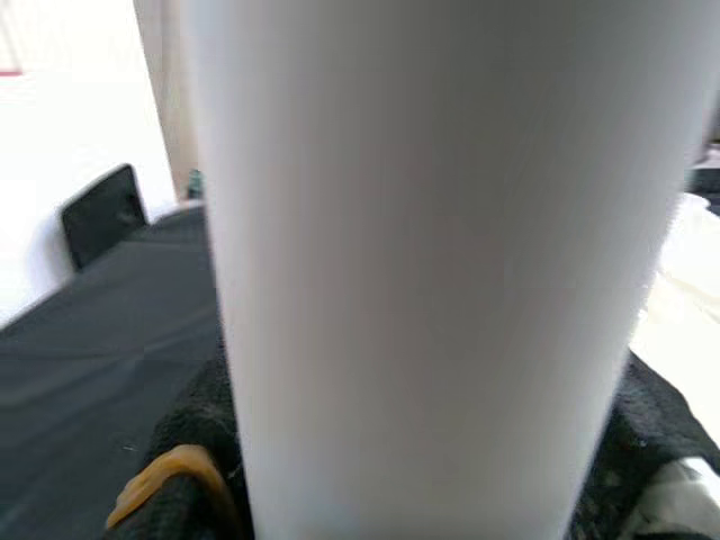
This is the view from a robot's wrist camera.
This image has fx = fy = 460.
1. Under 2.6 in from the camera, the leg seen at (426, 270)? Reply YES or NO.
YES
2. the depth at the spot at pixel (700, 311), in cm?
34.5 cm
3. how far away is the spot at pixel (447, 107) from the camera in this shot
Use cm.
3.9 cm
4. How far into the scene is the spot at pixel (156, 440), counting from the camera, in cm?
6.1 cm
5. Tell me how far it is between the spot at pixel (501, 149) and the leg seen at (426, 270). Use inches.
0.5 in
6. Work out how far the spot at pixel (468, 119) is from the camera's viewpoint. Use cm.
4.0 cm
